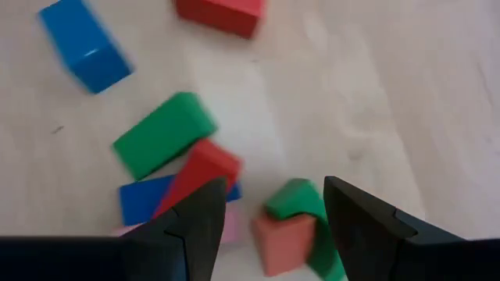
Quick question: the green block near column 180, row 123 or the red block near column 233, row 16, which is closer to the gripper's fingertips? The green block.
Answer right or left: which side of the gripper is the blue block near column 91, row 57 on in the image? Left.
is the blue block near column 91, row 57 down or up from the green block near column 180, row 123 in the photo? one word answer Up.
